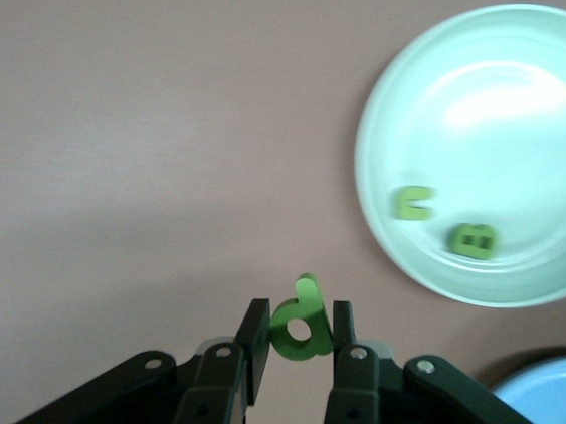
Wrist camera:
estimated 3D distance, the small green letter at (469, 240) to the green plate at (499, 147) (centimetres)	7.0
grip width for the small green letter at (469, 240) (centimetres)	2.2
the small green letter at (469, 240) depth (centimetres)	27.8
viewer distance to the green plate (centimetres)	27.6
